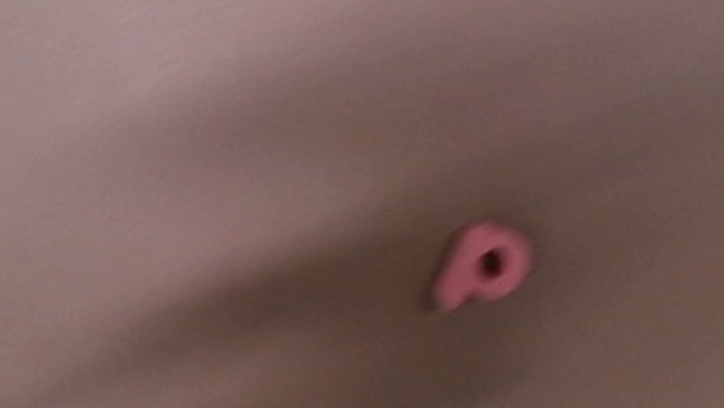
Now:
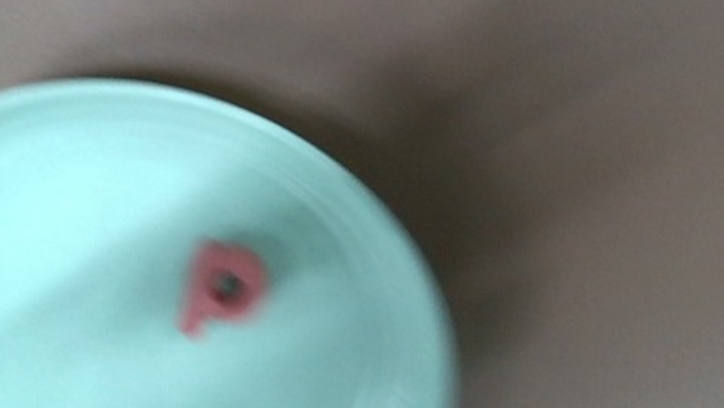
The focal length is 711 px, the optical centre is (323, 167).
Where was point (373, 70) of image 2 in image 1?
out of view
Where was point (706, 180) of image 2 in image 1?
out of view
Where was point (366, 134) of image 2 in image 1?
out of view
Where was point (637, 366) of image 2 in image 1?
out of view
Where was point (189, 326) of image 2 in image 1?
out of view
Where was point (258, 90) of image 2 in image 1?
out of view
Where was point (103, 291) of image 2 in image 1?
out of view
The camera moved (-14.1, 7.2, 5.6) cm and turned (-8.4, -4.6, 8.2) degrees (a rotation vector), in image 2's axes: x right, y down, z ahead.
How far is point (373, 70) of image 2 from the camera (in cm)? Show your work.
Same point in image 1: out of view, so can't triangulate
Depth by eye: about 21.2 cm
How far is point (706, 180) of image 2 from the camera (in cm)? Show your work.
Same point in image 1: out of view, so can't triangulate
Depth by eye: about 22.6 cm
